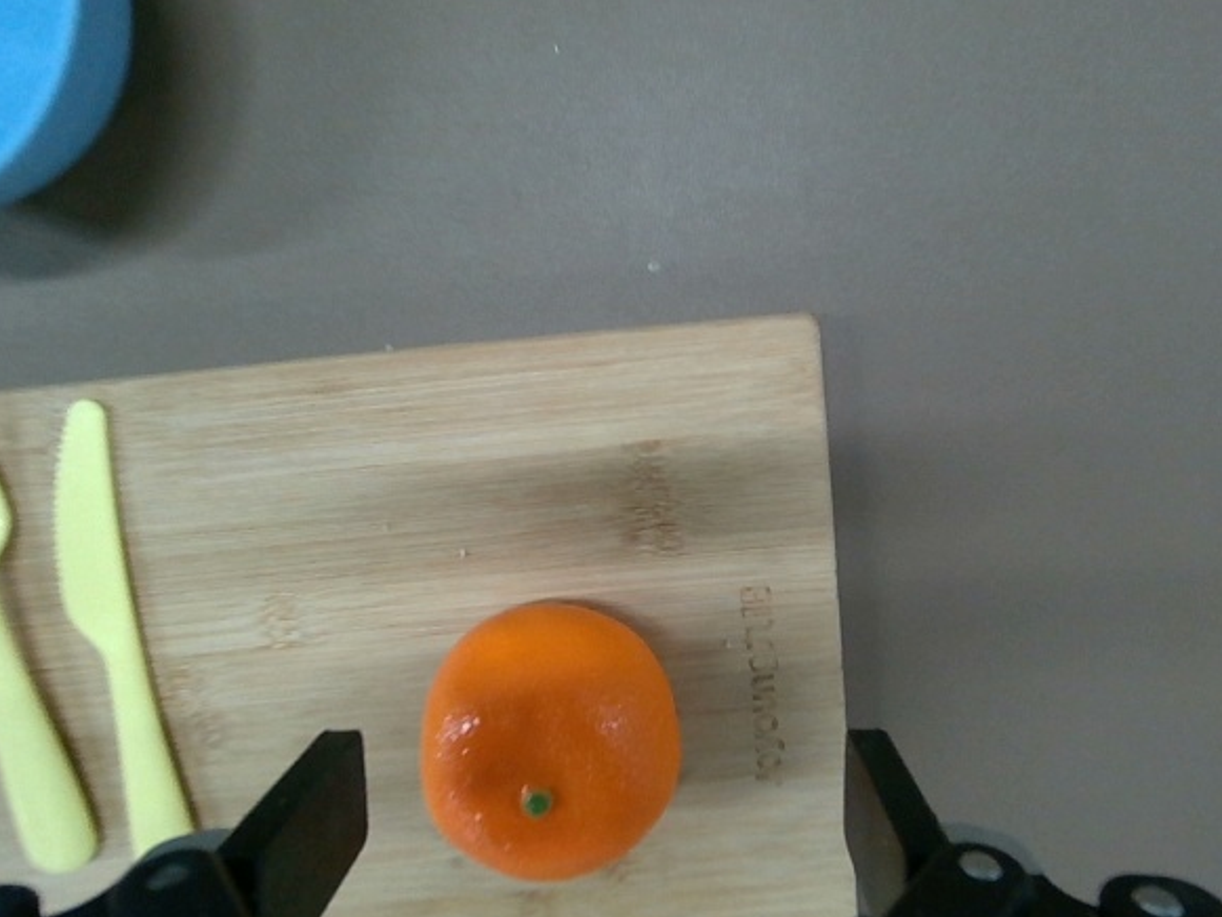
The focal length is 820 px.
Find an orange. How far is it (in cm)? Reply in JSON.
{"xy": [552, 726], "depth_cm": 21.3}
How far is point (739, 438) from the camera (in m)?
0.256
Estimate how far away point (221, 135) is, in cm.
25.3
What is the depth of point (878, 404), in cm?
26.7
